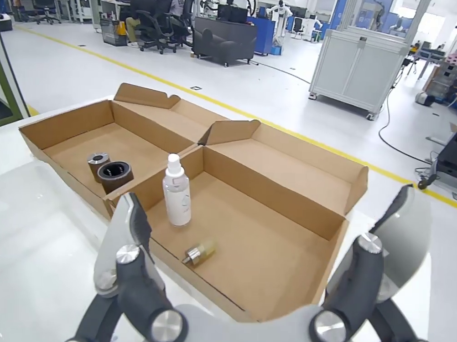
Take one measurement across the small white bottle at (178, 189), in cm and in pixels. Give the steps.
Actual span ≈ 3.8 cm
Opposite edges: (163, 191), (189, 189)
Apparent span = √((189 - 163)² + (191 - 189)²) = 26 px
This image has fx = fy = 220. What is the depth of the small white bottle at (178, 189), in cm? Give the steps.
Distance from the camera = focal length × actual span / apparent span = 220 × 3.8 / 26 = 32.2 cm
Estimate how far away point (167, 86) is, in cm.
257.4
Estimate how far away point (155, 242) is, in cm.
29.3
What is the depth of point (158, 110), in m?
0.651
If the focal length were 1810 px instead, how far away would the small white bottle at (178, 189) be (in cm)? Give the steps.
Distance from the camera = focal length × actual span / apparent span = 1810 × 3.8 / 26 = 264.5 cm
